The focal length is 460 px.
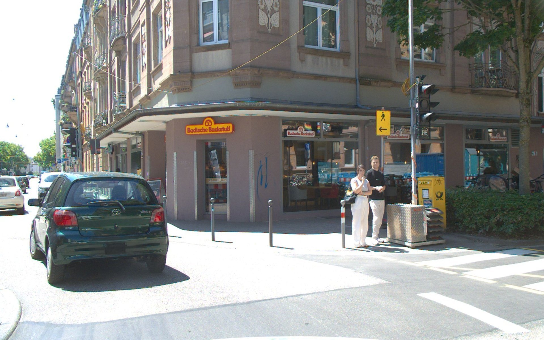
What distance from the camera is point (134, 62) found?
21.4 meters

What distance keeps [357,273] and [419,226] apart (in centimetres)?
345

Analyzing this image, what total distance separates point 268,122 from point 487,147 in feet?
35.6

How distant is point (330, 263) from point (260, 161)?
6.30 meters

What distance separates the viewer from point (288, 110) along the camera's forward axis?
12874mm

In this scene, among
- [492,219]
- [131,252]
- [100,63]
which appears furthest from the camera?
[100,63]

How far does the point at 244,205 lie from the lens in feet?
44.4

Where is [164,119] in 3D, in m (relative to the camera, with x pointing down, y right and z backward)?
(-1.37, -3.36, -13.71)

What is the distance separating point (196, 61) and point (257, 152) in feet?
11.3

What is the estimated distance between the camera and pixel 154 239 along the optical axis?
6.36 meters

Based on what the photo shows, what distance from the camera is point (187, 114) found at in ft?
42.7

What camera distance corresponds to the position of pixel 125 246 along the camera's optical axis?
20.1ft

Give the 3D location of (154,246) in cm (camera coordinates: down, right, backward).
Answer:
(107, -172, -643)

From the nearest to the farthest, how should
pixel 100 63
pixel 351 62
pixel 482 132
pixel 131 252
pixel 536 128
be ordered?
pixel 131 252, pixel 536 128, pixel 351 62, pixel 482 132, pixel 100 63

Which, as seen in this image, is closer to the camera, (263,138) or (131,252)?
(131,252)

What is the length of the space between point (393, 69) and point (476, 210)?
6906mm

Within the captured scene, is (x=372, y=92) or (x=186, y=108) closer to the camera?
(x=186, y=108)

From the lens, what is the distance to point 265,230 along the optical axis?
11786 millimetres

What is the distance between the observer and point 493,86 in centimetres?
1794

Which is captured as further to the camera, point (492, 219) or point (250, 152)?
point (250, 152)

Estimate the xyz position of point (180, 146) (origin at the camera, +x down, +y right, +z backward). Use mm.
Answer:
(-632, -2982, -14228)

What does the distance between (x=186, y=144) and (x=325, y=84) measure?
15.7 feet

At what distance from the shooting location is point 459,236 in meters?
10.6
